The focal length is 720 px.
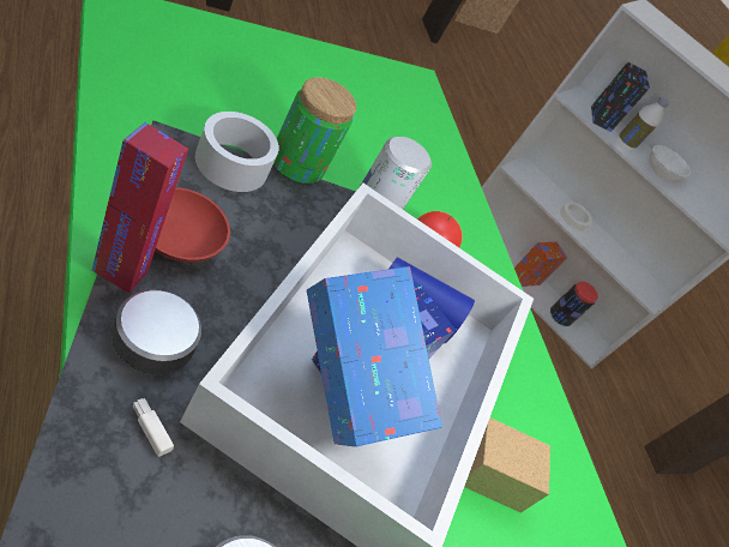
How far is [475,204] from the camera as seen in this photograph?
3.683ft

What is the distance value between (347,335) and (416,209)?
43.8cm

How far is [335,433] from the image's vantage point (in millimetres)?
689

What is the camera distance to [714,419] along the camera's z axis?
2.020m

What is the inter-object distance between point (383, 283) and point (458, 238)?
0.310 metres

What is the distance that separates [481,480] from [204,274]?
0.379m

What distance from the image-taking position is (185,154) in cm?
64.8

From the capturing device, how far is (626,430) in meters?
2.235

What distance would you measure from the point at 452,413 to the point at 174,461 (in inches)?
13.01

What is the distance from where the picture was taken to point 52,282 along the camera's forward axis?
1.696m

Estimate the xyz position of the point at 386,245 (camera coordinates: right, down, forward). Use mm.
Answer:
(29, -37, 940)

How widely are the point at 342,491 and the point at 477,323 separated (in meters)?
0.374

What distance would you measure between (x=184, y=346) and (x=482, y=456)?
0.329 m

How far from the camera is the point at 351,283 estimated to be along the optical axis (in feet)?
2.175

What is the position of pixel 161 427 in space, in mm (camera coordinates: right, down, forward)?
(-190, 144, 662)

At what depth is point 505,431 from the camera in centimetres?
78.6

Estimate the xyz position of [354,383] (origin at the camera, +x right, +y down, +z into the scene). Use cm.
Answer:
(-0.9, 9.9, 64.6)

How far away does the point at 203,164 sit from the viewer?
90.2cm
